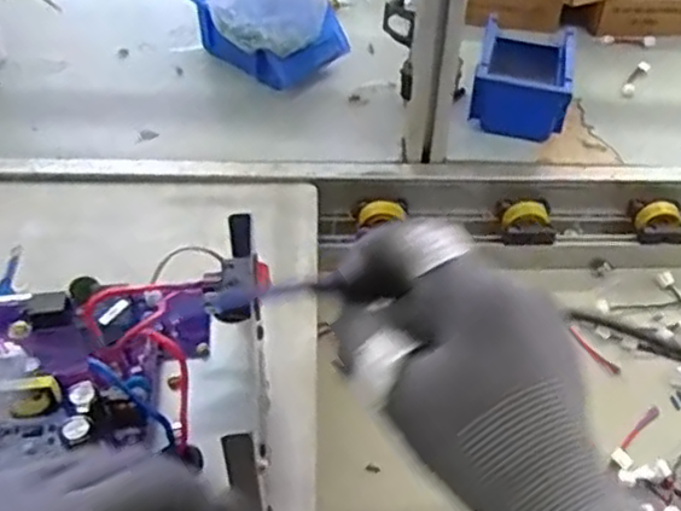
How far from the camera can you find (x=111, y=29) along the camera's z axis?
94.2cm

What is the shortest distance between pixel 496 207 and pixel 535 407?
0.55 meters

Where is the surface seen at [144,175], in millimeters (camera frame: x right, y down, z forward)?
(-182, -77, 785)

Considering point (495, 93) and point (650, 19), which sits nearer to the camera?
point (495, 93)

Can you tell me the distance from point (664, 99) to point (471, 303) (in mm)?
725

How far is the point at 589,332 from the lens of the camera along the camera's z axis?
2.429 feet

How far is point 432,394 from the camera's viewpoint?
275 mm

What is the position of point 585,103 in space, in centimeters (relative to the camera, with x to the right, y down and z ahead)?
(28.5, -17.7, 87.2)

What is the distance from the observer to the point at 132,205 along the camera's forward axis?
2.470ft

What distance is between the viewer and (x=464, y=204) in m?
0.80

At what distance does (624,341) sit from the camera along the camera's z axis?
745 mm

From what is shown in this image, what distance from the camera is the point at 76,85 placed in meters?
0.92

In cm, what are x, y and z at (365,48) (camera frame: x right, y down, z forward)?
(3.2, -24.6, 92.7)

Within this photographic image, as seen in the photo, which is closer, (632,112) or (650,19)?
(632,112)

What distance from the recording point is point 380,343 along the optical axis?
29.8 centimetres

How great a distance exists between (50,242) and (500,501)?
1.854 feet

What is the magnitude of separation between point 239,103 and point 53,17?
8.44 inches

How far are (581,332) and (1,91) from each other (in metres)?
0.67

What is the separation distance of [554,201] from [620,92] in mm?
202

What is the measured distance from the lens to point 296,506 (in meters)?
0.56
